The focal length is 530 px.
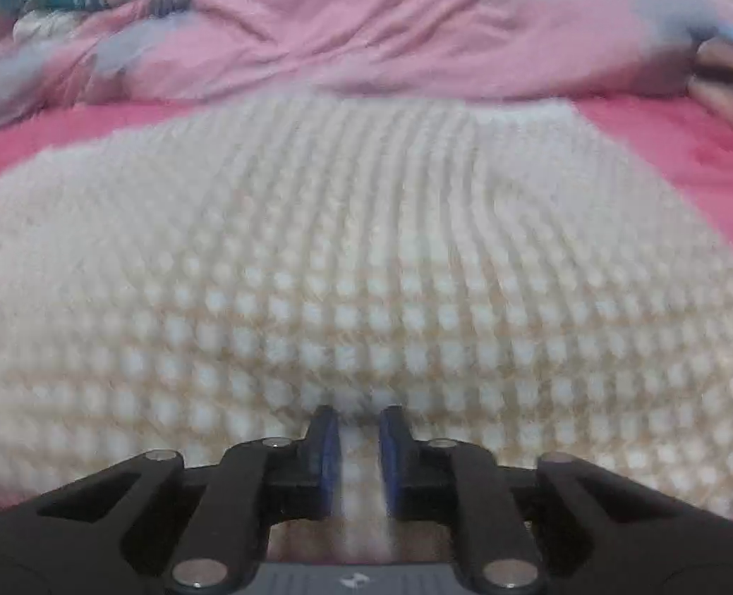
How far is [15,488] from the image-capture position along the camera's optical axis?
0.141 metres

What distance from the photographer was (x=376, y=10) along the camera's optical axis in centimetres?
53.3

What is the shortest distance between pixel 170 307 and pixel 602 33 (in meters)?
0.531

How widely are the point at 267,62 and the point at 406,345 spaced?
1.655 feet

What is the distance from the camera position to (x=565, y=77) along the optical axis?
0.476m

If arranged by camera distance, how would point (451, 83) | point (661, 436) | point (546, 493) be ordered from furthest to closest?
point (451, 83)
point (661, 436)
point (546, 493)

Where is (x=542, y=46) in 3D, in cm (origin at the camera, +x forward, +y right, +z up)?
(48.7, 18.5, 26.2)

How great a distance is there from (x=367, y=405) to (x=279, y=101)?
20.3cm

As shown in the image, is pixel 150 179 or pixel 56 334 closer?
pixel 56 334

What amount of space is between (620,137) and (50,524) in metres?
0.471

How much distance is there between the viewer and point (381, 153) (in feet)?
0.804

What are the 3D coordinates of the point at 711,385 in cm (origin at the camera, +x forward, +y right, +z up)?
(14.2, 11.1, -2.8)

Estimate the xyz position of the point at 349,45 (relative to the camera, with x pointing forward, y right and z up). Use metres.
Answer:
(0.531, -0.017, 0.276)

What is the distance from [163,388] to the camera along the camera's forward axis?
0.492 ft

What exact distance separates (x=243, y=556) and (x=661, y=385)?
0.139 m

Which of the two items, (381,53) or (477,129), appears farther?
(381,53)

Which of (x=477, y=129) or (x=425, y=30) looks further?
(x=425, y=30)

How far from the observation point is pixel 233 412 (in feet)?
0.495

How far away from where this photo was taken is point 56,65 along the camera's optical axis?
647mm

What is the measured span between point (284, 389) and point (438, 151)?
0.495 ft

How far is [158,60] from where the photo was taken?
579 mm

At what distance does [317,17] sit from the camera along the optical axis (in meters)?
0.569

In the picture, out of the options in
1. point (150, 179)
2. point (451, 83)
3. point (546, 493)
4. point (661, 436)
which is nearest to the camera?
point (546, 493)
